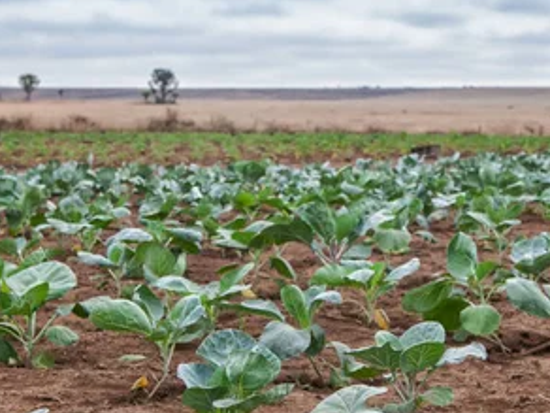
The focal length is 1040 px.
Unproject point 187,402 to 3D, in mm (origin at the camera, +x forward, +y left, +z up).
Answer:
(2869, 241, -541)

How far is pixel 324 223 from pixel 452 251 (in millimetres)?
858

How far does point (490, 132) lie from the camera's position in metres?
38.0

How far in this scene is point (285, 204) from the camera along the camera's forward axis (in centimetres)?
712

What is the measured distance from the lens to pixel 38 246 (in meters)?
7.43

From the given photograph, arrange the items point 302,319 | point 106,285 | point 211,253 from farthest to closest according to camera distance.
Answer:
point 211,253 → point 106,285 → point 302,319

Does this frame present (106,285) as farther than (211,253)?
No

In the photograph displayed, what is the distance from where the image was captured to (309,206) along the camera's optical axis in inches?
197

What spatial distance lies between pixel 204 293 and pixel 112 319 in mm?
461

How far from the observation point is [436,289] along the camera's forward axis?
380 cm

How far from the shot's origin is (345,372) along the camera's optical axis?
11.3 feet

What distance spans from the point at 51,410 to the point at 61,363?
745 mm

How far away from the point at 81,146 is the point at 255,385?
24.8m

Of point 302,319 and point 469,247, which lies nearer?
point 302,319

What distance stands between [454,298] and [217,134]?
29.9 meters

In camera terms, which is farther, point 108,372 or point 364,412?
point 108,372

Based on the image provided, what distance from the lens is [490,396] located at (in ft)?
12.2

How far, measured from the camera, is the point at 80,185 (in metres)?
10.6

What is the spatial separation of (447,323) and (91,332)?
6.10ft

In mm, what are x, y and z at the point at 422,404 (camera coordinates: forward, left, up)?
(3555, -513, -688)

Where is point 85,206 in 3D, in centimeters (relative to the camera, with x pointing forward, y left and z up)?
(865, 154, -1)

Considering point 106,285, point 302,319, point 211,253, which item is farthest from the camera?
point 211,253

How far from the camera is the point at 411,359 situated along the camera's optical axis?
2.89 meters
